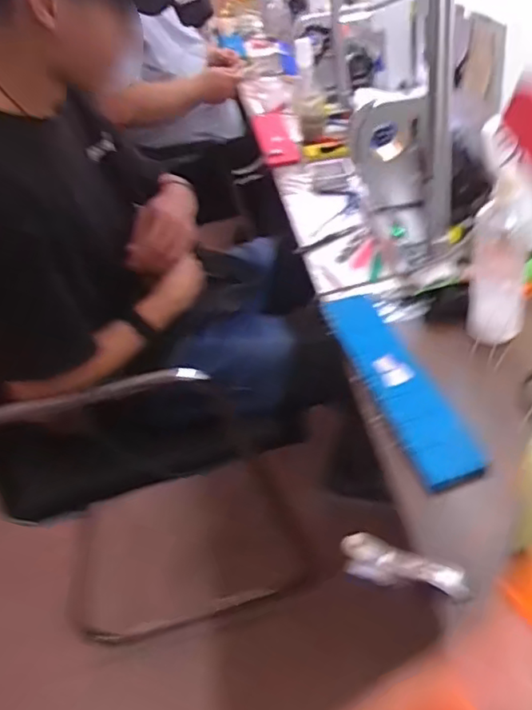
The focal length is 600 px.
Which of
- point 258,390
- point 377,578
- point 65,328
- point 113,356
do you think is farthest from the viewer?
point 65,328

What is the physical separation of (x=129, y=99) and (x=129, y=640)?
3.621 ft

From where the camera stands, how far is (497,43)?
2.271 ft

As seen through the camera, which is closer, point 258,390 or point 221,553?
point 258,390

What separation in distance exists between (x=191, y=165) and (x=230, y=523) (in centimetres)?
88.1

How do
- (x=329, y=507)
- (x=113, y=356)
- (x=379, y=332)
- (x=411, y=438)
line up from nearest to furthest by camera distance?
1. (x=411, y=438)
2. (x=379, y=332)
3. (x=113, y=356)
4. (x=329, y=507)

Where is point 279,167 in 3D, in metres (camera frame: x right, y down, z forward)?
(0.031, -0.384, 1.227)

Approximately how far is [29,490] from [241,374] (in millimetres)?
344

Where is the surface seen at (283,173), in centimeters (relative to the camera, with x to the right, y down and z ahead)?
(3.8, -37.2, 122.5)

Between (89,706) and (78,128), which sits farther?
(89,706)

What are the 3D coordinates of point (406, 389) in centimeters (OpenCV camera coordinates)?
(16.3, 4.0, 68.0)

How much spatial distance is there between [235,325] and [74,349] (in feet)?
1.495

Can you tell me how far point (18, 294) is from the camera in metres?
1.063

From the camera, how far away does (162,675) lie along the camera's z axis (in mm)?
1362

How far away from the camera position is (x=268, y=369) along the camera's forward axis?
978 mm

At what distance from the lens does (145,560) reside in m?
1.291

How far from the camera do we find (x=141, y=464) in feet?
3.063

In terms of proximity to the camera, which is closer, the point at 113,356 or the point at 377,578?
the point at 377,578

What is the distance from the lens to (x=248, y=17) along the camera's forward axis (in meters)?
2.434

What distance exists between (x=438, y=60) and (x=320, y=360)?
50.4 cm

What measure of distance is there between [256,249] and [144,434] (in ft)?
1.570

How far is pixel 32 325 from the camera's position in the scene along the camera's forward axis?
1.179m

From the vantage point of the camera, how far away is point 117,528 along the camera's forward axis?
4.135 feet
